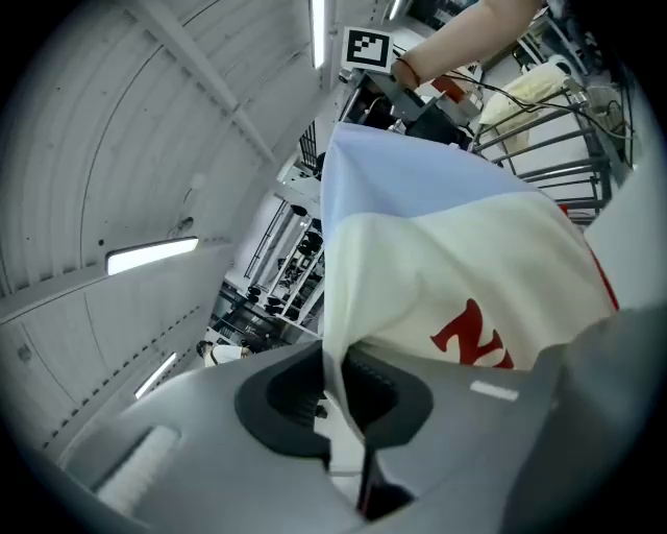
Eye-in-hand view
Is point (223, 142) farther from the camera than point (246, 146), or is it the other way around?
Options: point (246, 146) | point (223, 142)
point (246, 146)

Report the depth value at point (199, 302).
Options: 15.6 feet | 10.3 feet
10.3 feet

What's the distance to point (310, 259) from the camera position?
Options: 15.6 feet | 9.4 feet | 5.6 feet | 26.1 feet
9.4 feet

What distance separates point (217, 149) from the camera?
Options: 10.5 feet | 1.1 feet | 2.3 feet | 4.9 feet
4.9 feet

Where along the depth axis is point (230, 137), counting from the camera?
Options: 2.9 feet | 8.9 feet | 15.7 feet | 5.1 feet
5.1 feet

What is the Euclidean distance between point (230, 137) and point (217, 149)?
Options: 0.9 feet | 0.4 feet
0.9 feet

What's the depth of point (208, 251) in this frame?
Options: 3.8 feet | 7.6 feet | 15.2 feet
7.6 feet

